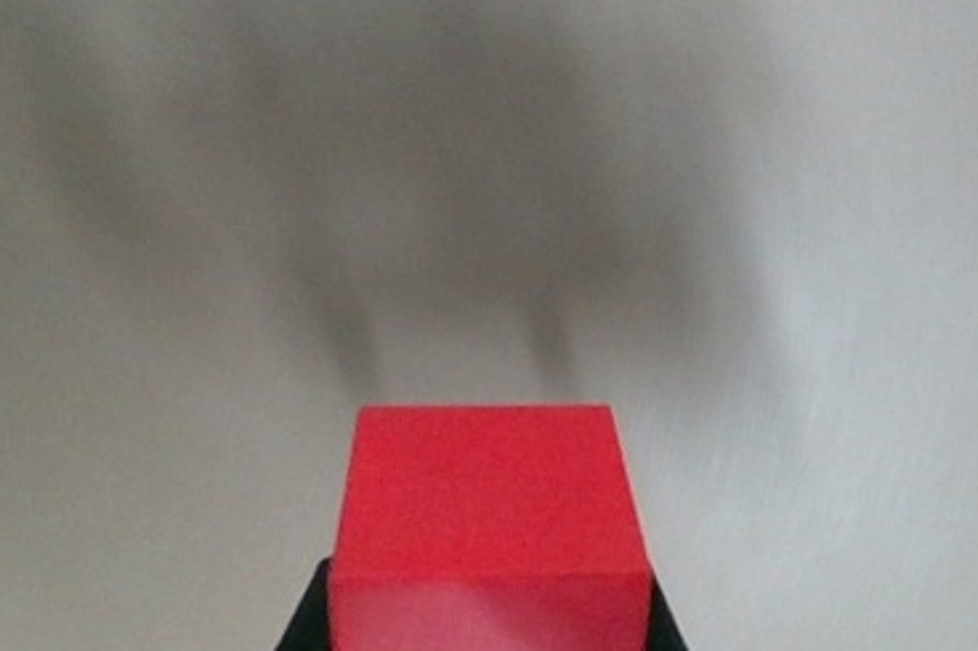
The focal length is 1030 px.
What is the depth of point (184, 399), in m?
0.21
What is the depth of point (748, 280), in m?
0.20
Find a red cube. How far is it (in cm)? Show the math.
Pixel: (490, 599)
Opposite edges: (328, 604), (652, 604)
Apparent size = 652 − 328 = 324 px
Real size ≈ 3.8 cm
Distance = focal length × real size / apparent size = 1030 × 3.8 / 324 = 12.1 cm
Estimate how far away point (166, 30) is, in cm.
20.2
